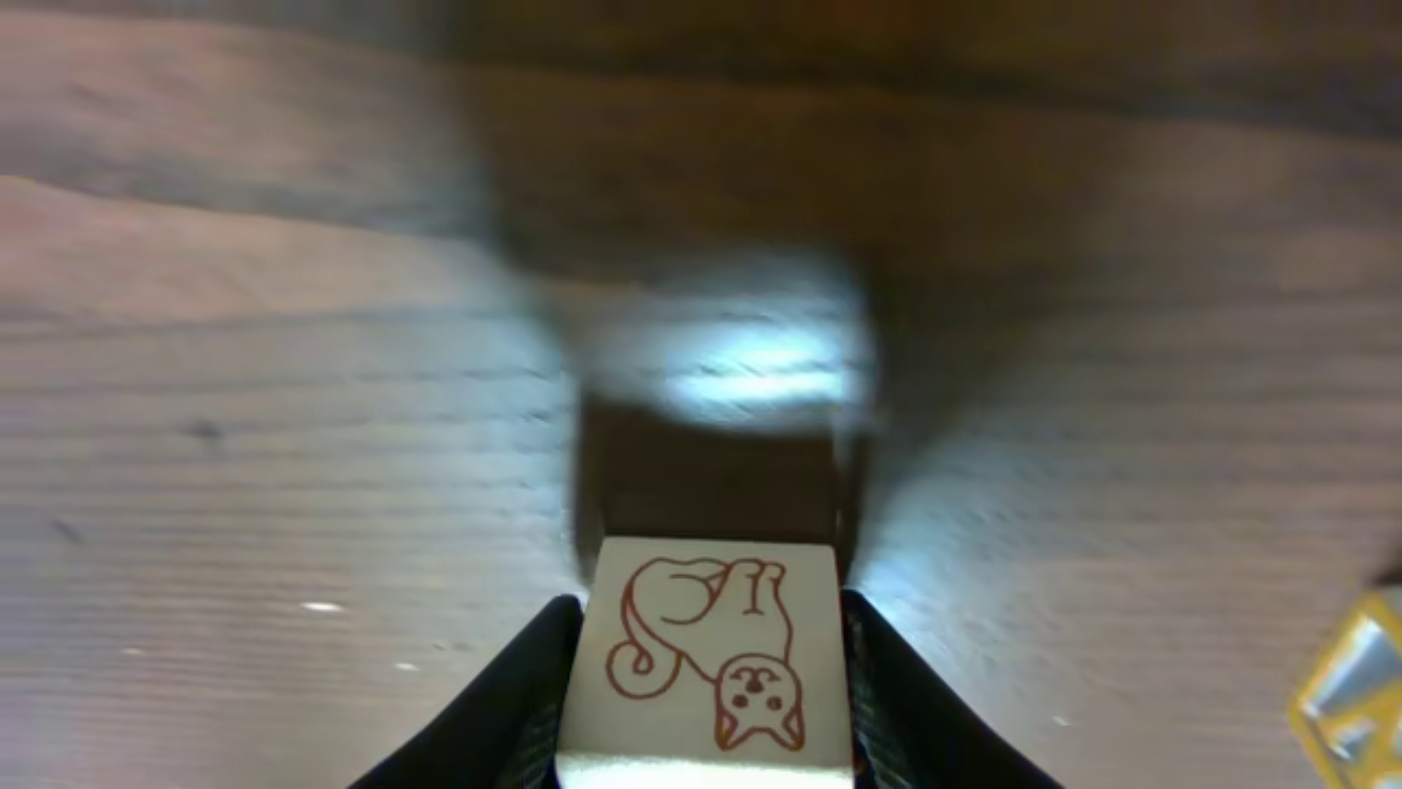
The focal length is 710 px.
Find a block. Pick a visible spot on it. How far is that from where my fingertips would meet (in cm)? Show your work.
Where the fingertips would meet: at (693, 652), depth ≈ 9.5 cm
Block: at (708, 676), depth ≈ 7.9 cm
Ahead = object depth - fingertip depth = 7.9 - 9.5 = -1.6 cm
Right of the fingertips ≈ 0.2 cm
Down from the fingertips ≈ -0.3 cm
Distance = √(ahead² + right² + down²) = √((-1.6)² + 0.2² + (-0.3)²) = 1.6 cm
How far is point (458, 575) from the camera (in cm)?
10.4
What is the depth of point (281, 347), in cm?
8.2
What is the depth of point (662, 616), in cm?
8.5
